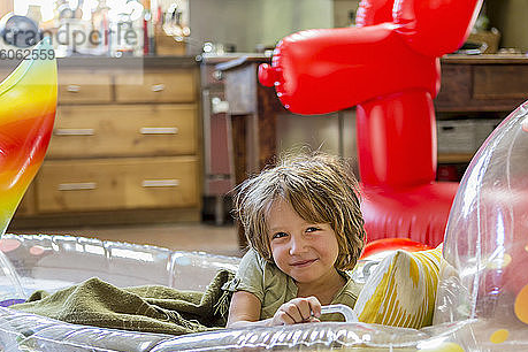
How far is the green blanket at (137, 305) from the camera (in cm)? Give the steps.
Opposite edges: (15, 309), (231, 294)
Physical span: about 32.6 cm
Apparent span = sqrt((231 - 15)^2 + (309 - 294)^2) = 217 px
Focal length: about 850 px
Distance from the camera = focal length * physical span / apparent span = 850 * 32.6 / 217 = 127.7 cm
